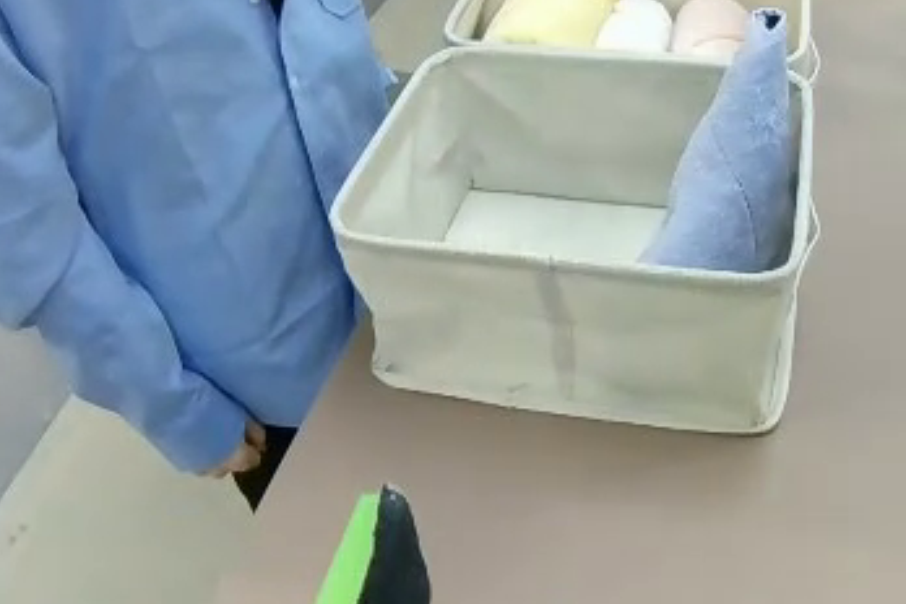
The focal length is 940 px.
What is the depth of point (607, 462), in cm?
57.5
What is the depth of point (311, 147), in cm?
76.9
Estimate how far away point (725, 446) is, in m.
0.58
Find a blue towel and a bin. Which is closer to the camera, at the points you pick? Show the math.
Blue towel: at (730, 188), depth: about 58.4 cm
Bin: at (501, 212), depth: about 75.3 cm
Compare the depths: 58.4 < 75.3
Closer: blue towel
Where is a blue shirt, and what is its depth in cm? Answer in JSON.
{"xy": [136, 141], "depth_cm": 65.8}
